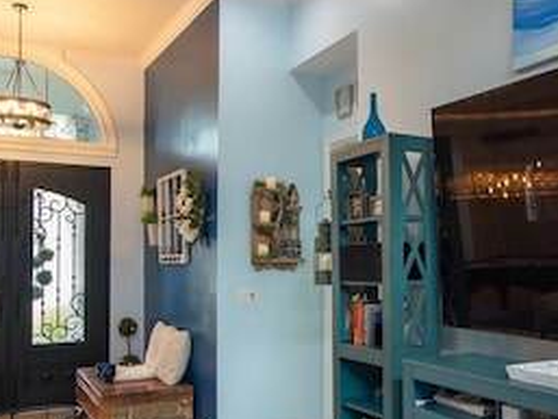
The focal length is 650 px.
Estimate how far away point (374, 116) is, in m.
3.33
